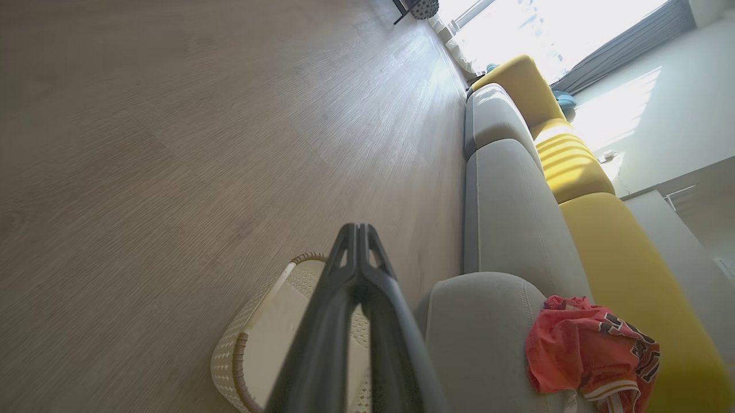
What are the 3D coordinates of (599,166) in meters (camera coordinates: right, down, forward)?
(1.605, -0.223, 1.865)

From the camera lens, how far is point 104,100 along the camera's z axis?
46.6 centimetres

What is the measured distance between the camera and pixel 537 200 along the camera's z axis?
1.177 meters

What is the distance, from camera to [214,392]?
16.13 inches

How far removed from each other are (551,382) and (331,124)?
0.853 meters

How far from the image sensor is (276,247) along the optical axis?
0.591m

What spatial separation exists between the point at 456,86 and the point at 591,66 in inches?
71.84

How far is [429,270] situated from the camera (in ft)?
3.259

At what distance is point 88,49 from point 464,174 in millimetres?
1728

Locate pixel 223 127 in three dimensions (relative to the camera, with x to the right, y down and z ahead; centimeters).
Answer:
(-31.7, -15.9, 62.2)

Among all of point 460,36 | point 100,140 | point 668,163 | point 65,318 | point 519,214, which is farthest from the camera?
point 460,36

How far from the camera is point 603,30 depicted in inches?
120.05

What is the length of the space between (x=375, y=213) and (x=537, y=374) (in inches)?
22.48

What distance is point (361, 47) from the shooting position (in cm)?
142.8

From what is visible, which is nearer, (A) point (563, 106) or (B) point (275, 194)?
(B) point (275, 194)

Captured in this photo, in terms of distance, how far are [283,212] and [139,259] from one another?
0.283m

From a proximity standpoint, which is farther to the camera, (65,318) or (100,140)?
(100,140)

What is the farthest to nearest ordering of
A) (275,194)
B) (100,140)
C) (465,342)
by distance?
(275,194) → (465,342) → (100,140)

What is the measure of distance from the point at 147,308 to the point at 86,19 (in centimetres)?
55.4

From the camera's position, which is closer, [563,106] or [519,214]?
[519,214]

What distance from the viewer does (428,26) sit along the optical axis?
327.6 cm

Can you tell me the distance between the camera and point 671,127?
2064mm

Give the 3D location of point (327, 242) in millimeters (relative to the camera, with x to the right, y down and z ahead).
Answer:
(-95, 111, 696)
